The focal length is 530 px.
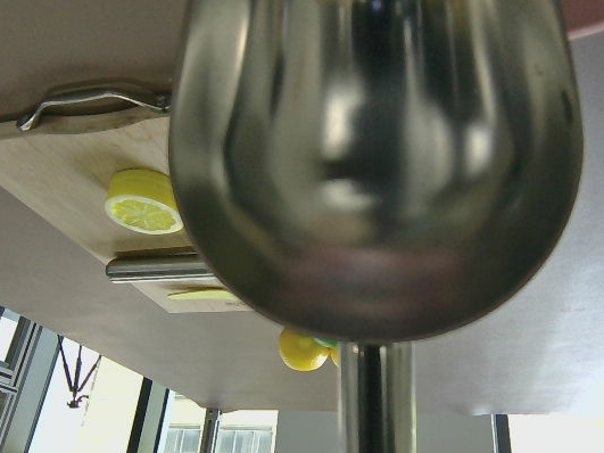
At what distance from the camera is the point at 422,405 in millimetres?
1082

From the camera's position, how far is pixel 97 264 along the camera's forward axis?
0.587 metres

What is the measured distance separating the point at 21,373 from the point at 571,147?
164.6cm

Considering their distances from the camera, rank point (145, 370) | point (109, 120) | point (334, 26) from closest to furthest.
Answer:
point (334, 26) < point (109, 120) < point (145, 370)

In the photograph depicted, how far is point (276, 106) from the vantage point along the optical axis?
0.075 meters

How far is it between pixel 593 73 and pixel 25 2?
0.322 meters

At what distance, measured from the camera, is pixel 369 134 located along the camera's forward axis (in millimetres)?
71

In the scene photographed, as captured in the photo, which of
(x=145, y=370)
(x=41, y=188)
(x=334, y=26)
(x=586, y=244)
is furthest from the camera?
(x=145, y=370)

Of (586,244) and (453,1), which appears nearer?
(453,1)

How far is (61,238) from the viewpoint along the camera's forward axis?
0.538m

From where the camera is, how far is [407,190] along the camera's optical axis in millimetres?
73

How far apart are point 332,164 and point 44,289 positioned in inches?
26.60

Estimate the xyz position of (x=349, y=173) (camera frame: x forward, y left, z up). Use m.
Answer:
(0.073, -0.007, 0.007)

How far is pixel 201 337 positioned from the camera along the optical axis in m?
0.784

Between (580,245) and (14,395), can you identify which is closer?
(580,245)

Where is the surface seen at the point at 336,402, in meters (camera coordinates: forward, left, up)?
(1.105, -0.072, -0.373)

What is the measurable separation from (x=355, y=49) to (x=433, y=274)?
34mm

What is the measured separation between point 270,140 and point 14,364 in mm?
1614

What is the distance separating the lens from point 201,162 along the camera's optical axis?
86 mm

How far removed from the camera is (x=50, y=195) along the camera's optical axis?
43.6 cm

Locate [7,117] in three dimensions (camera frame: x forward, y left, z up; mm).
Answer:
(383, 208, 77)

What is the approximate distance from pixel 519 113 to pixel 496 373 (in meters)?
0.860

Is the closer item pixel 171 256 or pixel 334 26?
pixel 334 26
